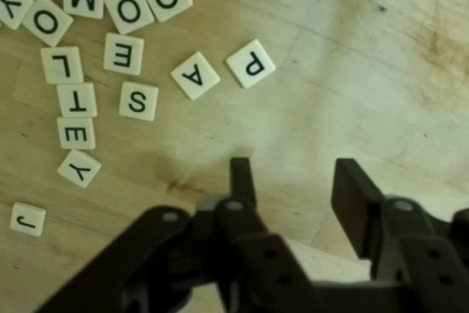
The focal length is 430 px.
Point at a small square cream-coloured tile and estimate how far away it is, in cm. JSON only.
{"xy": [249, 63], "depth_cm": 21.7}
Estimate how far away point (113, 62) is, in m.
0.217
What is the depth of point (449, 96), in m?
0.224
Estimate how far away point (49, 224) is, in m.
0.266
